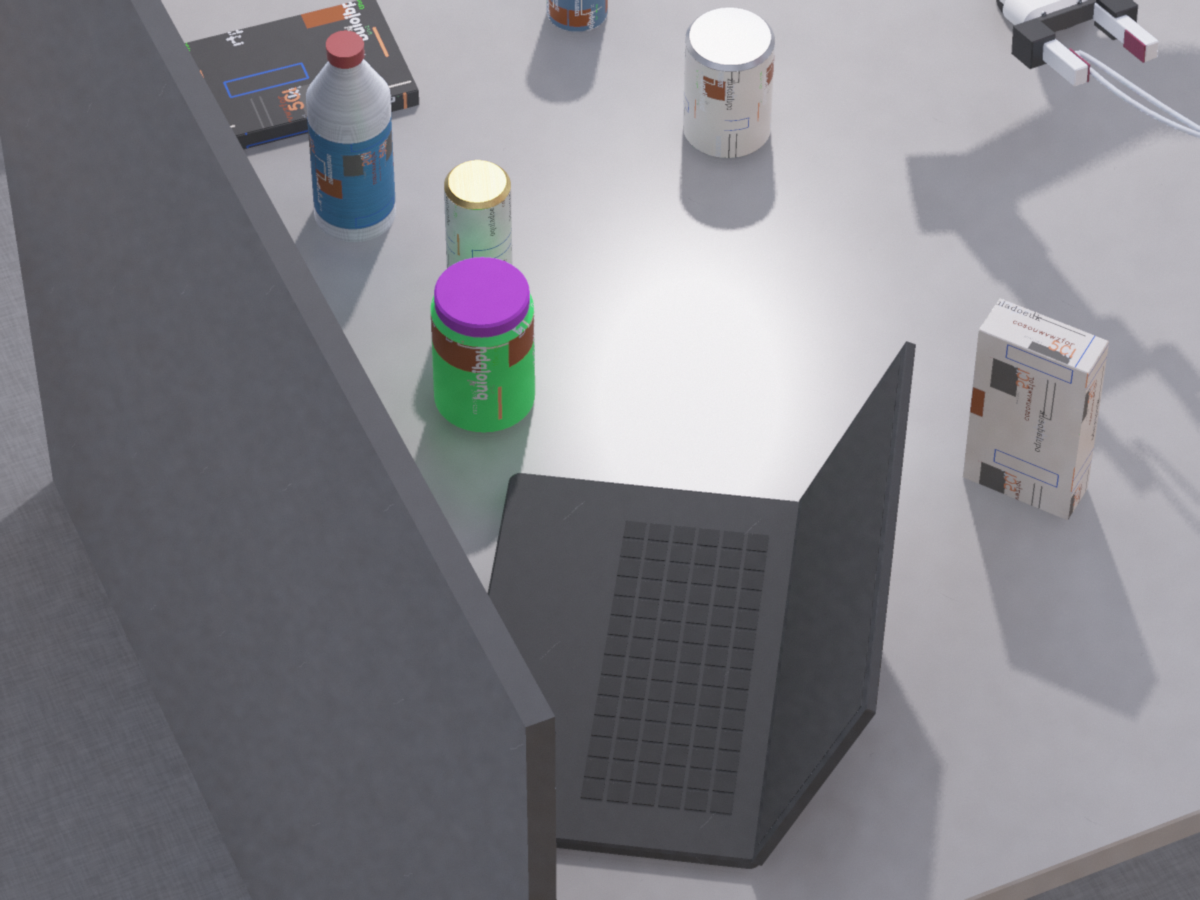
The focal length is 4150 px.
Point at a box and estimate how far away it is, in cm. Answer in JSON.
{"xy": [1034, 408], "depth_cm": 314.4}
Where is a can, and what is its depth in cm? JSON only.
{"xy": [728, 83], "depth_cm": 339.6}
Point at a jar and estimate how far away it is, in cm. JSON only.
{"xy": [483, 345], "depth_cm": 318.9}
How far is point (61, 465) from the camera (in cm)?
400.9
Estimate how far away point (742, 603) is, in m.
3.148
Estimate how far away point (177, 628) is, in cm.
367.9
